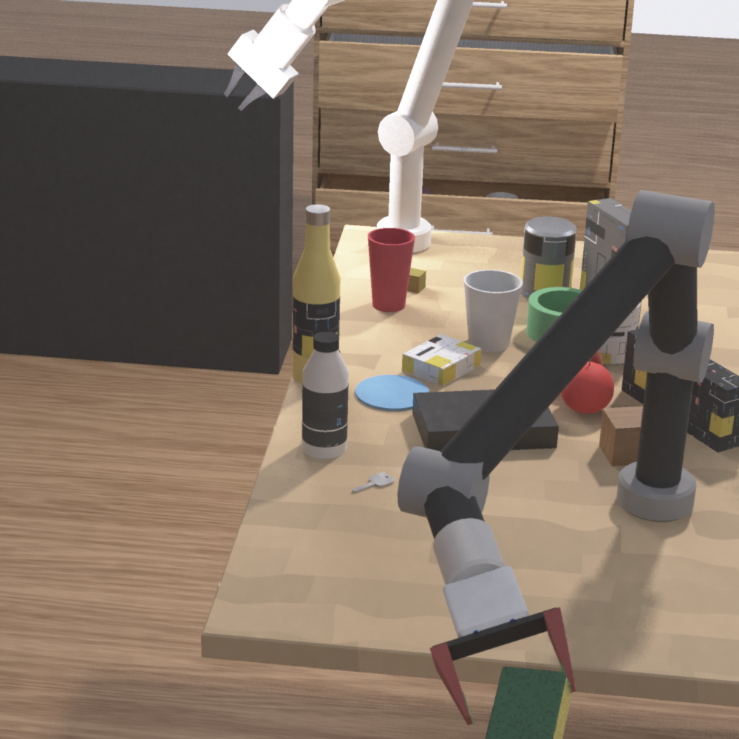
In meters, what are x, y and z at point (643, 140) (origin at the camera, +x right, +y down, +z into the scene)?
(0.874, -0.732, 5.229)

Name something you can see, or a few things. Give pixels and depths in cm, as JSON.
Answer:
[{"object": "coaster", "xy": [389, 392], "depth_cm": 208.7}, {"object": "bottle", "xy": [314, 289], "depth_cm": 204.5}]

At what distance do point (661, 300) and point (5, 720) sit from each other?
1.38 meters

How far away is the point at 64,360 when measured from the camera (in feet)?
12.11

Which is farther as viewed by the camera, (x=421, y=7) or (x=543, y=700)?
(x=421, y=7)

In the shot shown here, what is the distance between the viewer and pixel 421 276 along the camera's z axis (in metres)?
2.38

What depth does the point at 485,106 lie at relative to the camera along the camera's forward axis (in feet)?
12.10

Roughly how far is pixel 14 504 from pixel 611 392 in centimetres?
148.5

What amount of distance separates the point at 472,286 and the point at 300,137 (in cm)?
301.3

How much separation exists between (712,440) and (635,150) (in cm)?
327.4

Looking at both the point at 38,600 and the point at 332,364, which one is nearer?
the point at 332,364

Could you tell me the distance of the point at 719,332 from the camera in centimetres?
228.9

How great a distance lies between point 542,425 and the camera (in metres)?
1.96

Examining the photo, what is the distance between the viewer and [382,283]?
2.30 metres

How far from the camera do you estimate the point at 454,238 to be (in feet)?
8.46

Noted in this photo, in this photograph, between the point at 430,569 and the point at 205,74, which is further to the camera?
the point at 205,74

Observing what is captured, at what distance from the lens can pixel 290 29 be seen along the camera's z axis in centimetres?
250.9

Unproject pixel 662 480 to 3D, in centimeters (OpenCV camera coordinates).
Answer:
(32.6, 12.4, 182.2)
